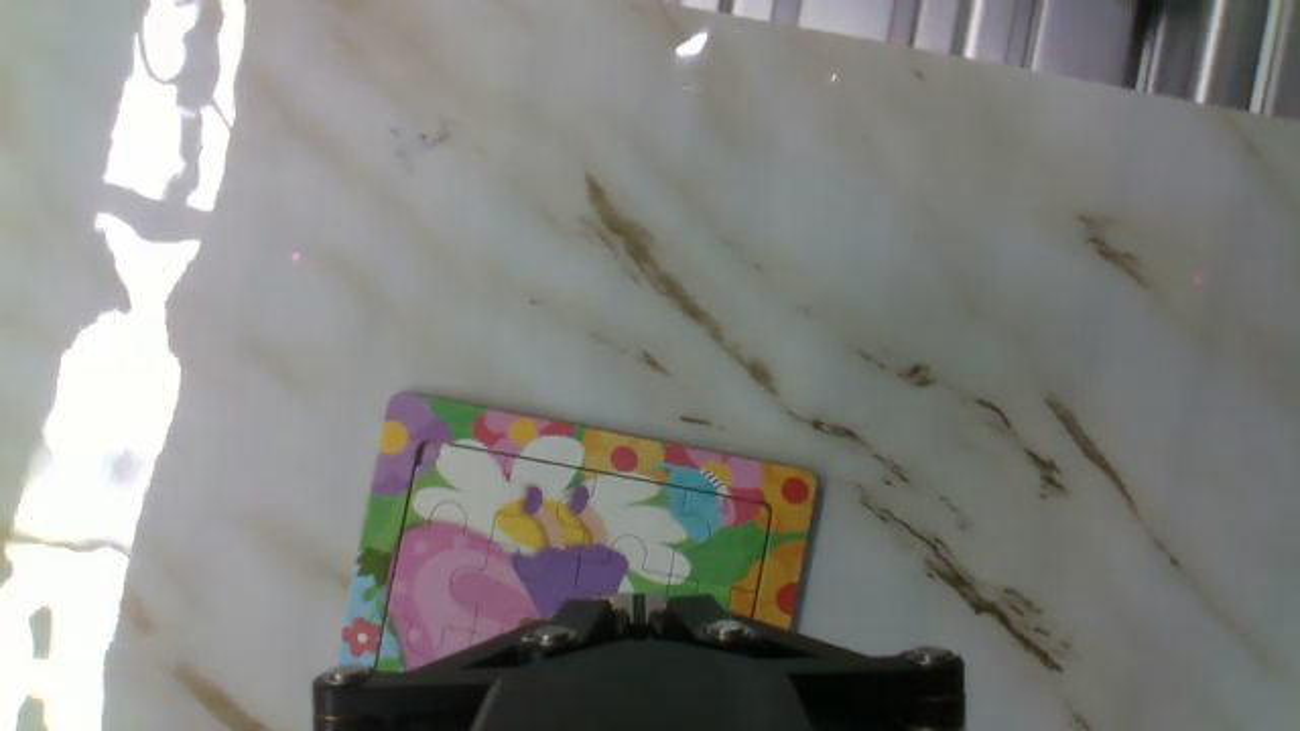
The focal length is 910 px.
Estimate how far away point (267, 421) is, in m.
0.32
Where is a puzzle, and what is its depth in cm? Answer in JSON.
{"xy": [535, 514], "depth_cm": 31.0}
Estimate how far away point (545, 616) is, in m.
0.31
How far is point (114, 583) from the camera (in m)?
0.32
